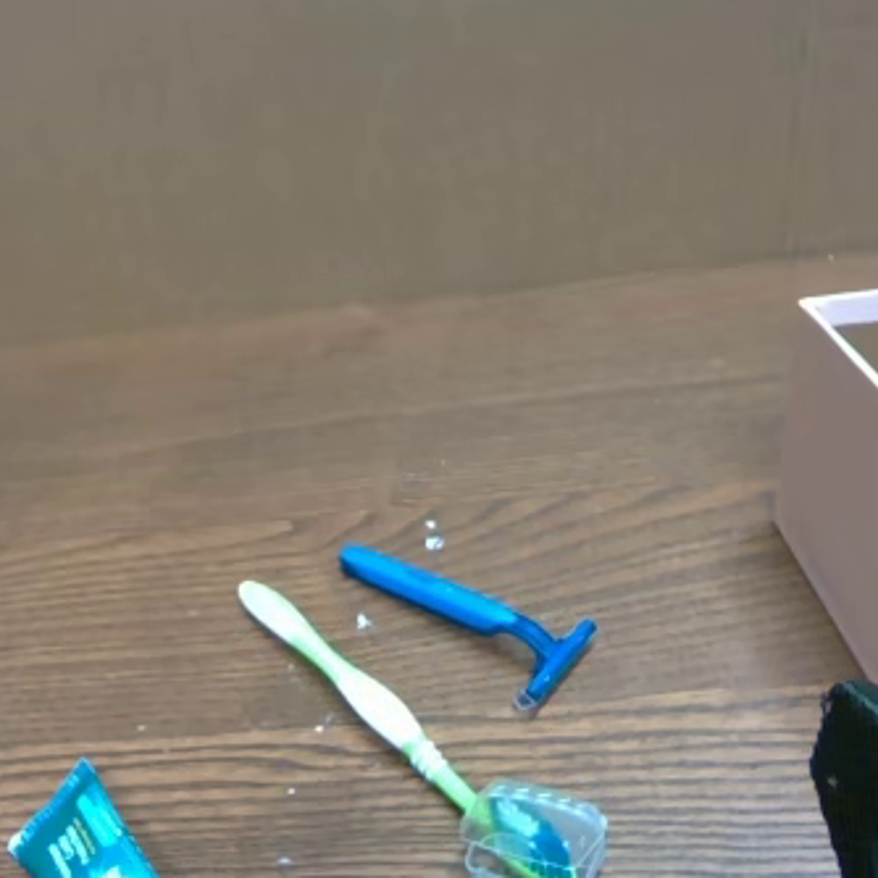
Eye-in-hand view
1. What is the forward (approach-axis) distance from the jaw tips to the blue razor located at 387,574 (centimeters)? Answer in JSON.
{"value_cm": 21.3}
